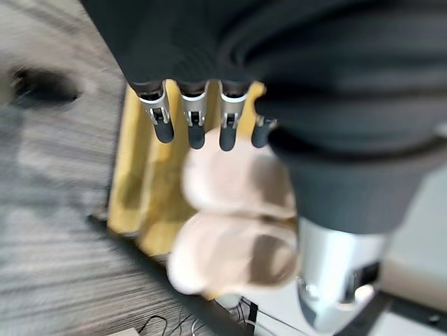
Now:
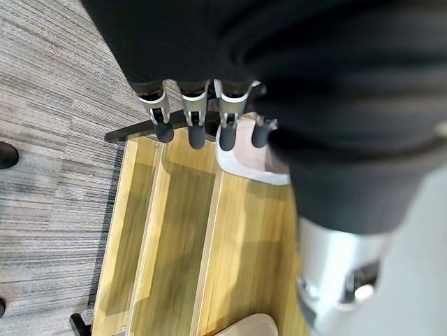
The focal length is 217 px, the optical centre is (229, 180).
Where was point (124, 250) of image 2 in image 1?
[137, 143]
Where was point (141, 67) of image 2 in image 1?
on the gripper
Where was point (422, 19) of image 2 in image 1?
on the gripper
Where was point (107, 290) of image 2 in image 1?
[120, 182]
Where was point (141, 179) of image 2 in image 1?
hidden
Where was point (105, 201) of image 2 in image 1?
[116, 102]
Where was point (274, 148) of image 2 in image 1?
on the gripper
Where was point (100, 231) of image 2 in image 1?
[112, 133]
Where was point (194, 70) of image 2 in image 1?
on the gripper
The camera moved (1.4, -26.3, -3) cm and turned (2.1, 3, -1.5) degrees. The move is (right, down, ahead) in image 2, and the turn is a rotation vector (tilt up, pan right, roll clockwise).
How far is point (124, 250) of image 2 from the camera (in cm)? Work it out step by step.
Match in image 1: (137, 143)
Lens distortion: small
With the camera's turn undone = (137, 143) rotated by (-2.1, -3, 1.5) degrees = (125, 148)
Parallax in y = 148 − 250 = -102 px
Pixels from centre = 148 − 180 = -32 px
Depth = (focal length × move down − pixels from centre × move ahead) ÷ parallax = (217 × (-26.3) − (-32) × (-3)) ÷ (-102) = (-5707.1 − 96) ÷ (-102) = -5803.1 ÷ (-102) = 56.9 cm
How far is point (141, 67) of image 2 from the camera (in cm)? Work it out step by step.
Match in image 1: it moves with the camera, so can't triangulate
Estimated depth ≈ 7.3 cm
